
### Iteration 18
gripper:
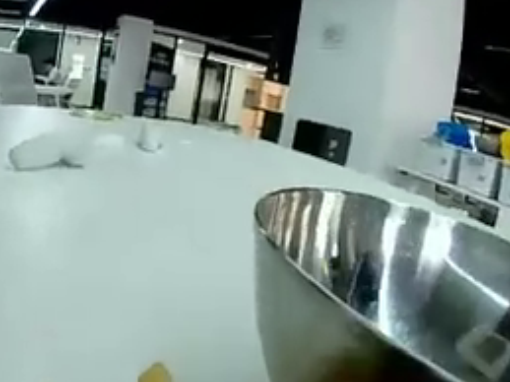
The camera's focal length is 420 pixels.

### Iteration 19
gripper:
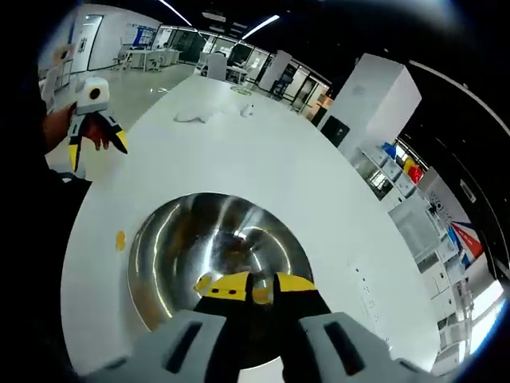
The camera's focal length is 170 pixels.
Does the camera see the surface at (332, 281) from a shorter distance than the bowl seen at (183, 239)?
No.
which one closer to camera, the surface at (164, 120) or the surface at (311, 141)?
The surface at (164, 120).
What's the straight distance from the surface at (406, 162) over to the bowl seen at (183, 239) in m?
Approximately 2.58m.
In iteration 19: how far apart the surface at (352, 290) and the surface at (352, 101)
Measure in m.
Approximately 3.16m.
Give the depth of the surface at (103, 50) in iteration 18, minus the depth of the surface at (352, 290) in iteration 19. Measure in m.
5.60m.
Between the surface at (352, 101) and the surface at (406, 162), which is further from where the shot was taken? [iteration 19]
The surface at (352, 101).
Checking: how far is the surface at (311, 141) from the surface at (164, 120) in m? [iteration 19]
Approximately 0.81m.
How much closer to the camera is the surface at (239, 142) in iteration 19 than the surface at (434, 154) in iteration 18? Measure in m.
2.09m.
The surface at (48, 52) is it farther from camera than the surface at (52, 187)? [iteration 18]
Yes.
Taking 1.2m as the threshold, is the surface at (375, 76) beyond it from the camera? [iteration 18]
Yes.
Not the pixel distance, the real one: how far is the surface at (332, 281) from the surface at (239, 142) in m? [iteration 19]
Approximately 0.48m.
